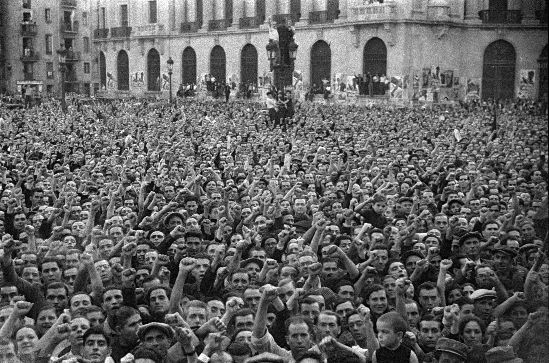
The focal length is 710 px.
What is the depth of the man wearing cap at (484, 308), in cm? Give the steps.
Edges: (485, 289), (485, 323)
Actual size ≈ 34.1 cm
Apparent size = 323 - 289 = 34 px
Distance from the camera = focal length * actual size / apparent size = 710 * 34.1 / 34 = 712.1 cm
